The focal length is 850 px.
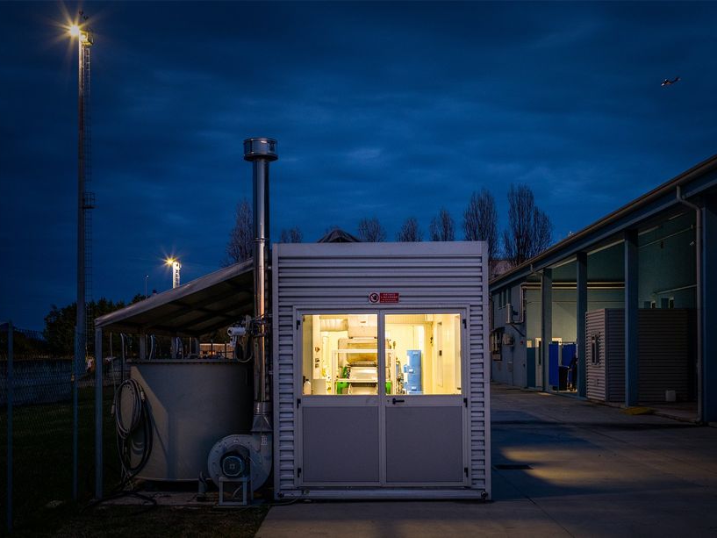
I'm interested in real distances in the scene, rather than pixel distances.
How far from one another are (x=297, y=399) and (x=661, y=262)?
24.9 metres

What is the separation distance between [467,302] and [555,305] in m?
31.4

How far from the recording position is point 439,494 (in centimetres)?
1012

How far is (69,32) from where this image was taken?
904 inches

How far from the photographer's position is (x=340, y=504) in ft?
33.1

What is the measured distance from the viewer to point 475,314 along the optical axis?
10420mm

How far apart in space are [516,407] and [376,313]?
16.6 m

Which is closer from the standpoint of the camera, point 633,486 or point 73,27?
point 633,486

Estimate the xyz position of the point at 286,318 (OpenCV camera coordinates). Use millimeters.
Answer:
(-886, 606, 10472)

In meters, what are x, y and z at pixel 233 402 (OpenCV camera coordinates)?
(-1.65, 1.76, 11.24)

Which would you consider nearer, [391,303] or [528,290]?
[391,303]

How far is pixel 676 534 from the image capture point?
8471 millimetres

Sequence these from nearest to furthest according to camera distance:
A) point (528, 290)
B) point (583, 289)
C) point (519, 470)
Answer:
point (519, 470)
point (583, 289)
point (528, 290)

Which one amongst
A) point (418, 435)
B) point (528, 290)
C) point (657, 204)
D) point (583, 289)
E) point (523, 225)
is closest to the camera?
point (418, 435)

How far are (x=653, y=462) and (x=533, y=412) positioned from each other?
10451mm

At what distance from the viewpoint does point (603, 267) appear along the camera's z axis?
37.2 metres

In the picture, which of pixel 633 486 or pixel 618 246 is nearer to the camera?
pixel 633 486

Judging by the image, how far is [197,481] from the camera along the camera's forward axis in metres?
11.0

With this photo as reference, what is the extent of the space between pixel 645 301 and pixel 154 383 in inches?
1045

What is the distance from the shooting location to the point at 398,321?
10672mm

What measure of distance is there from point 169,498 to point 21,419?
40.7 feet

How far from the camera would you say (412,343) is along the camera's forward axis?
10.7 meters

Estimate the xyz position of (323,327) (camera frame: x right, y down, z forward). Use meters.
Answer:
(-0.44, 0.74, 10.67)
